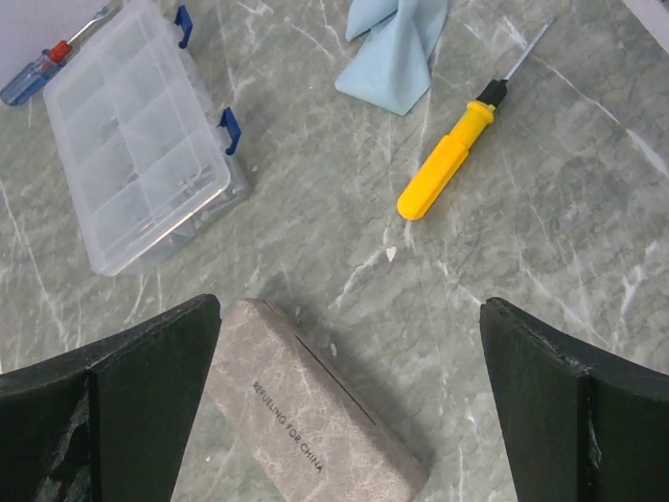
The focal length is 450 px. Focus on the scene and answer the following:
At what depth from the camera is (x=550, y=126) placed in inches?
10.37

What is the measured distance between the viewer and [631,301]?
0.755 ft

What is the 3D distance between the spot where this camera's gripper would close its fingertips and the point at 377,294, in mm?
150

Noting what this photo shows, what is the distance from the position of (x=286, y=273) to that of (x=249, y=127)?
12.7cm

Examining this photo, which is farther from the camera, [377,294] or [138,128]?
[138,128]

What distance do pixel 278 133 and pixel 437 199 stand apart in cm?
14.0

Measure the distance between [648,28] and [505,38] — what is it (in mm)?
81

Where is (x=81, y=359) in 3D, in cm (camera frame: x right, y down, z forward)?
(-5.1, 2.2, 9.4)

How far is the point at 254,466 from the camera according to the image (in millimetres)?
318

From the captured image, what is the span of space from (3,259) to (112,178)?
0.215m

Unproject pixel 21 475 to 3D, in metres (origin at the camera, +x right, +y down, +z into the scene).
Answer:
(-0.045, 0.032, 0.068)

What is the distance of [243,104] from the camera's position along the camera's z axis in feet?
1.235

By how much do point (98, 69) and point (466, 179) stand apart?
328 millimetres

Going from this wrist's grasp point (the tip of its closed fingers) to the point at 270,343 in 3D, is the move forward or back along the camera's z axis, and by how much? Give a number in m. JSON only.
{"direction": "forward", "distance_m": 0.138}

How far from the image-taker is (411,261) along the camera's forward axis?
0.290 meters

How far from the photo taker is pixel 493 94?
10.55 inches

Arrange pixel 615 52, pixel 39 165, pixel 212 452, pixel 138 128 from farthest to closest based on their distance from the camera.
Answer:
pixel 39 165 → pixel 138 128 → pixel 212 452 → pixel 615 52

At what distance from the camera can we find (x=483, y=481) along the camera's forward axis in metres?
0.250

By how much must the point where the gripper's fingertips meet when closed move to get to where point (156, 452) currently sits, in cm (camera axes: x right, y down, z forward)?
(-4.6, 2.9, -4.1)

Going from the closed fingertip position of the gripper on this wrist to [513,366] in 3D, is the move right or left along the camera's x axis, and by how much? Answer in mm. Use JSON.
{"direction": "right", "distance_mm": 40}

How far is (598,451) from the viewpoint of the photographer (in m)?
0.071

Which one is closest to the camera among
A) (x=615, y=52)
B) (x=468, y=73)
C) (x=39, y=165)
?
(x=615, y=52)

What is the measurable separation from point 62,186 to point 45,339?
149mm

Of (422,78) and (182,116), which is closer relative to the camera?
(422,78)

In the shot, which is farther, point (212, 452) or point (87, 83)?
point (87, 83)

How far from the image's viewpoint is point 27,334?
1.486 ft

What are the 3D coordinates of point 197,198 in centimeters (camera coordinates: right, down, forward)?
(-9.7, -3.7, 32.8)
